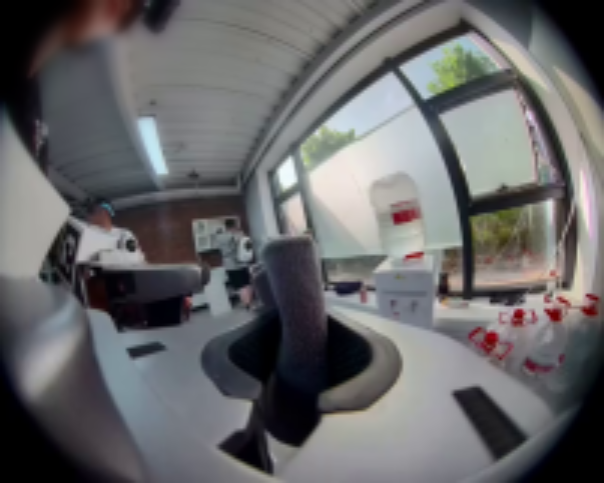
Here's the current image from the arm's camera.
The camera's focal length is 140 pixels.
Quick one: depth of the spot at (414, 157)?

91 cm

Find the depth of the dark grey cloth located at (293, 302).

6 cm

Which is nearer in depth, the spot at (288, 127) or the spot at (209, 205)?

the spot at (288, 127)

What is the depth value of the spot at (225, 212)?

305 cm

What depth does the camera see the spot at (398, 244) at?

64 cm

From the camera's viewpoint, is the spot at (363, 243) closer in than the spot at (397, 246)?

no

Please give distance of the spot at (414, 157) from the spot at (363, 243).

97 cm

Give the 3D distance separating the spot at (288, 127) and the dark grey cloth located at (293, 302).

221 cm

